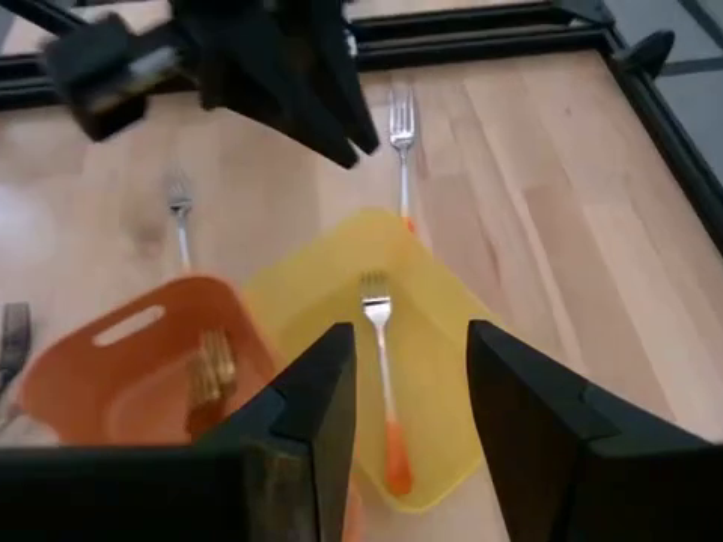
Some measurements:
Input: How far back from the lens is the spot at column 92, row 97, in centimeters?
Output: 18.8 centimeters
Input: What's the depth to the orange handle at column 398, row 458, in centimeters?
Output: 33.5 centimeters
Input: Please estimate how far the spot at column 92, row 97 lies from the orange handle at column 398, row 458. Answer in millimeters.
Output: 279 millimeters
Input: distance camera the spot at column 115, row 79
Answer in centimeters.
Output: 19.2 centimeters
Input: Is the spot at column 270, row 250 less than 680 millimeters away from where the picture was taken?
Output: yes
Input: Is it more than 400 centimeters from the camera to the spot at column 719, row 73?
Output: no
